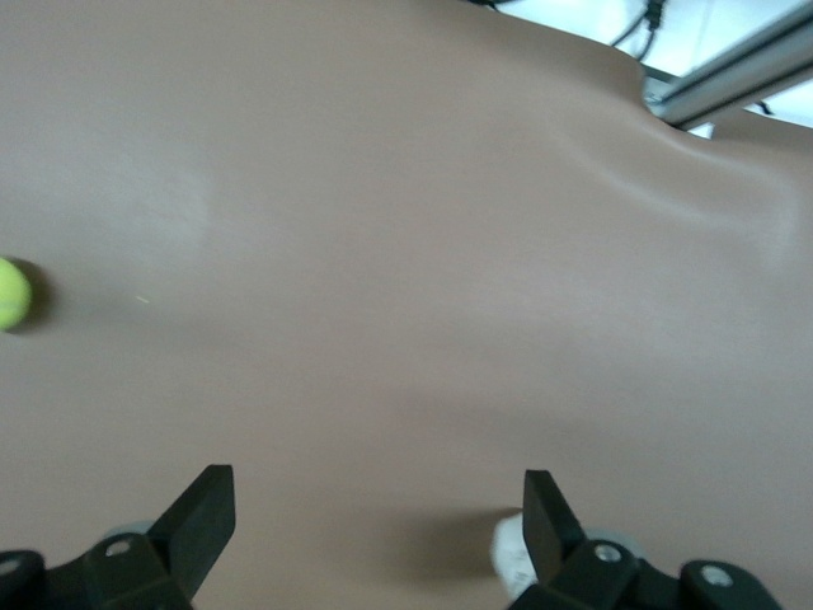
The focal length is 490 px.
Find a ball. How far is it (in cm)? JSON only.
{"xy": [10, 292], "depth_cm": 40.8}
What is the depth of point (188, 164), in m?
0.45
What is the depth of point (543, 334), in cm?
50.1
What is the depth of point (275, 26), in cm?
45.2
